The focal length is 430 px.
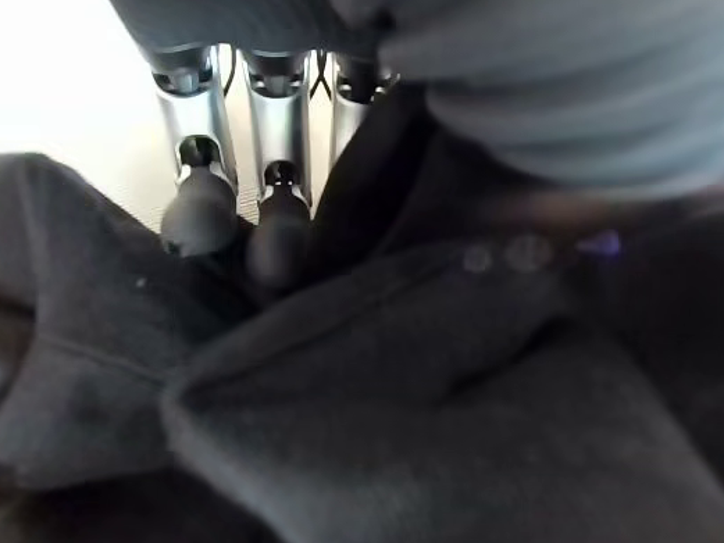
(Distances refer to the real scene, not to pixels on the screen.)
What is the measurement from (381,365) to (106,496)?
5.6cm

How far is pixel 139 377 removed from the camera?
8.2 centimetres

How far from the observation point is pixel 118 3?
7.0cm

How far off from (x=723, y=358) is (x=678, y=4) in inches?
2.12

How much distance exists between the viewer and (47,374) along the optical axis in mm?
82

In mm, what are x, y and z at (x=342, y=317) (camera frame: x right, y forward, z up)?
(-3, 70, -7)

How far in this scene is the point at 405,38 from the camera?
60mm

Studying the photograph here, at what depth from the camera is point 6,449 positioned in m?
0.080

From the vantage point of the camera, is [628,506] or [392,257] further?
[392,257]

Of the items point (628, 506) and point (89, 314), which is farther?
point (89, 314)

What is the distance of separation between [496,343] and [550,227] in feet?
0.075

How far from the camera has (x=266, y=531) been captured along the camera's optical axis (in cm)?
7.3

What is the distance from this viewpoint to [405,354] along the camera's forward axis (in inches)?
2.62

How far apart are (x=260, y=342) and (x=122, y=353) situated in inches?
1.27

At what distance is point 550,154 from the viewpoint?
0.066m

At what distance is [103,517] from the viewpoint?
2.96 inches

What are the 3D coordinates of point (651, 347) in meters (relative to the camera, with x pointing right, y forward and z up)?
(0.044, 0.066, -0.012)

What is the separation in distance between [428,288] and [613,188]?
33 millimetres

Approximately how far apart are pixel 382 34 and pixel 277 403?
57 mm

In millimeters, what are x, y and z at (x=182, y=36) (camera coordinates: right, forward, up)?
(-31, 75, 40)

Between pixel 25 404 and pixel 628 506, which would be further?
pixel 25 404
